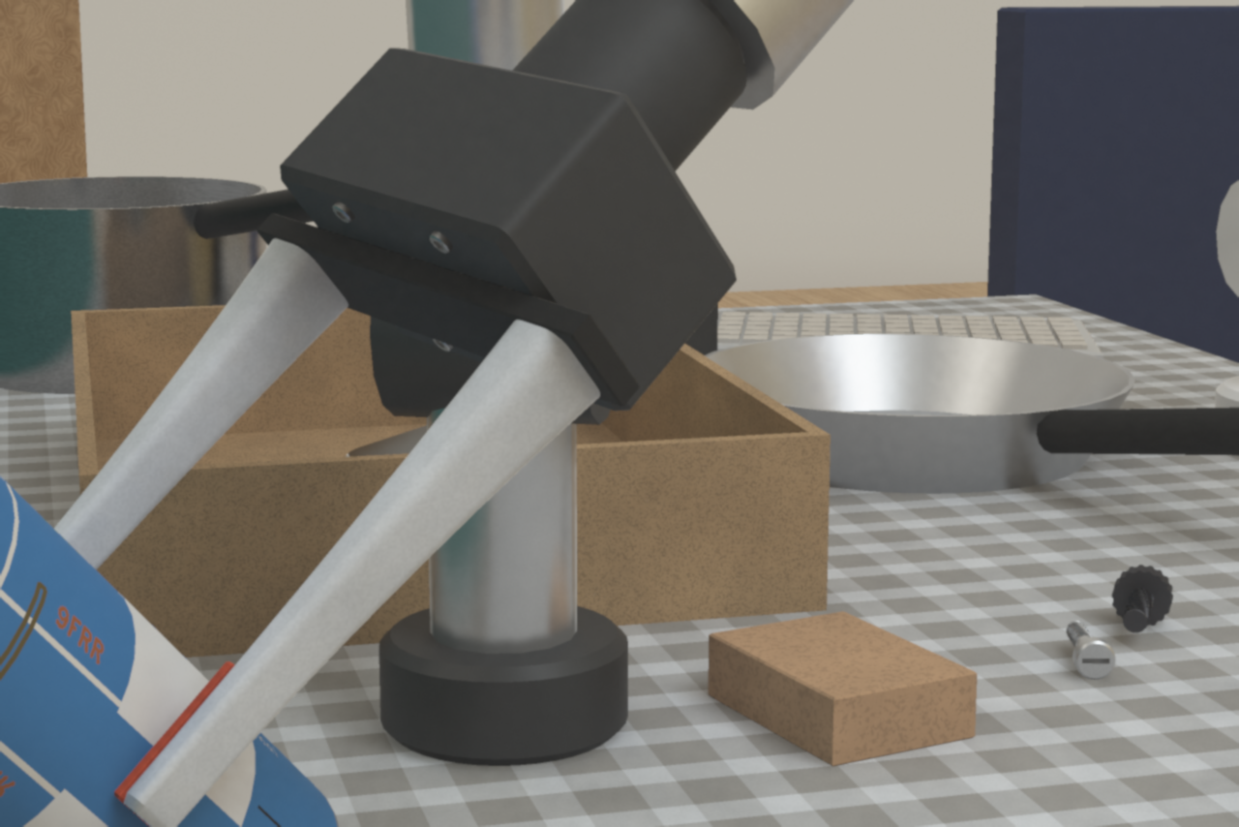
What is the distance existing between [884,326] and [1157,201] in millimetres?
1120

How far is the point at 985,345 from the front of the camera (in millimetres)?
1306

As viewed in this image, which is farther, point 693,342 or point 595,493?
point 693,342

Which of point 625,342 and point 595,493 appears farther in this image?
point 595,493

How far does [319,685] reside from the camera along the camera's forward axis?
83.1 cm

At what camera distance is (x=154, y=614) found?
2.810 feet

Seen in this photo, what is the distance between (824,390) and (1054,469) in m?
0.20

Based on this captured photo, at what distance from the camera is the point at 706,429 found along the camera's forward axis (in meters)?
1.06

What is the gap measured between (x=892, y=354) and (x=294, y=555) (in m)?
0.55

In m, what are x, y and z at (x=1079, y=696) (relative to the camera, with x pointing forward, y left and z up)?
(0.819, -0.170, -0.105)

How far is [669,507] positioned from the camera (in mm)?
899

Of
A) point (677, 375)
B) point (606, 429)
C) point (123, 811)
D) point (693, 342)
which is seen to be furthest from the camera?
point (693, 342)

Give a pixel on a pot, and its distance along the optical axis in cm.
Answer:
(117,258), 135.5 cm

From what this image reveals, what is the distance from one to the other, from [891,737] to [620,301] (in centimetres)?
35.8

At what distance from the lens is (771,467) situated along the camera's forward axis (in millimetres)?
907

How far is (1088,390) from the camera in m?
1.24

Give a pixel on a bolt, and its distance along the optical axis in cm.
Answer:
(1090,652), 83.5 cm

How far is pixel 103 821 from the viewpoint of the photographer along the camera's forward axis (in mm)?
395

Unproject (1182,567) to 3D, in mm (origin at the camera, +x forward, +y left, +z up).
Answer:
(989, -251, -69)
